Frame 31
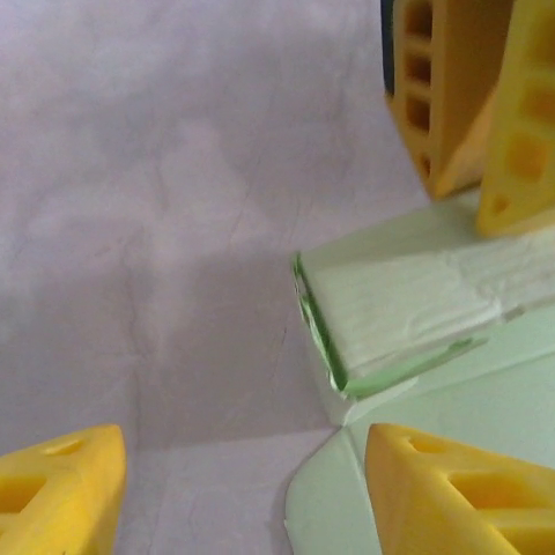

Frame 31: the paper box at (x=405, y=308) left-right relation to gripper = right
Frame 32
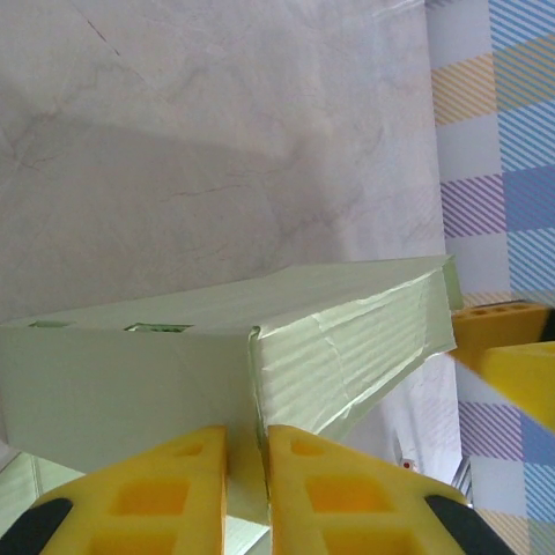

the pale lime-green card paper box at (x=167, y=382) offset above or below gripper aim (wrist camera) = up 7mm
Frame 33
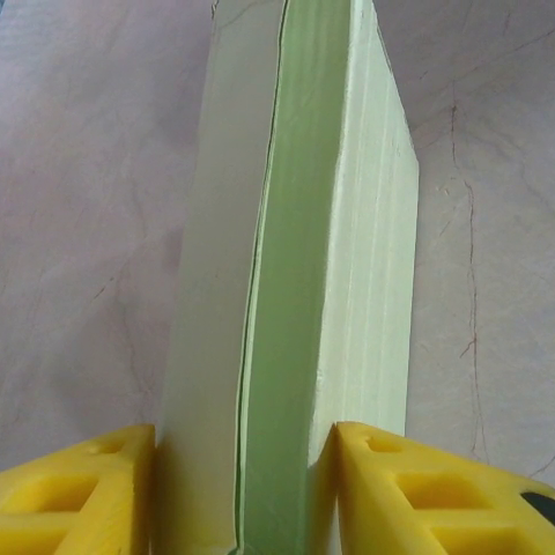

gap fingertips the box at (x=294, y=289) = 37mm
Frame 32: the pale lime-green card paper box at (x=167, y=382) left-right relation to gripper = left
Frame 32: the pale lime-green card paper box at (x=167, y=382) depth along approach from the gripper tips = 13mm
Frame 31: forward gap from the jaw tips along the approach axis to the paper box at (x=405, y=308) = 35mm
